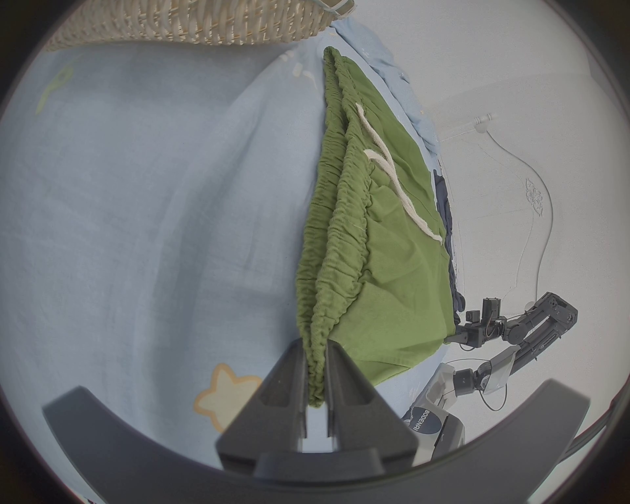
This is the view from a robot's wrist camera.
Measure how much further back the surface at column 448, row 146 is relative to the surface at column 261, row 298.
about 83.2 centimeters
what is distance of the surface at column 268, row 236 to the camera
about 8.7 centimeters
Work out how far the surface at column 460, row 175 is from the camera's viewpoint.
about 83.7 centimeters
Please tell me the depth of the surface at column 384, row 194 as seen from the camera.
about 13.5 centimeters
Depth-wise, the surface at column 468, row 232 or the surface at column 316, row 177: which comes first?
the surface at column 316, row 177
How long would a straight line from the surface at column 448, row 146 to the surface at column 384, row 194 be?
about 140.8 centimeters
